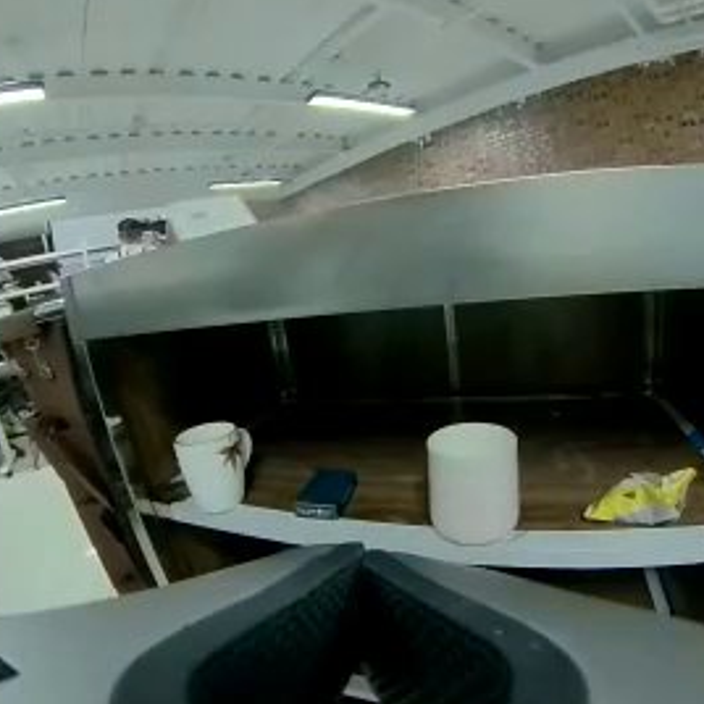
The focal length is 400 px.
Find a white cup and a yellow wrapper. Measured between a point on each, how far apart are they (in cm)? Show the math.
White cup: at (474, 484), depth ≈ 33.4 cm
Yellow wrapper: at (647, 500), depth ≈ 30.7 cm
Difference in the image plane ≈ 16.1 cm
Depth difference = 33.4 - 30.7 = 2.7 cm
Straight-line distance = sqrt(difference in the image plane^2 + depth difference^2) = sqrt(16.1^2 + 2.7^2) = 16.3 cm
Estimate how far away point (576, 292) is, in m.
0.241
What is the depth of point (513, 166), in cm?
349.4
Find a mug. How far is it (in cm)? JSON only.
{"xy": [216, 461], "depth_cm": 44.6}
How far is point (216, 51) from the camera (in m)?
2.521
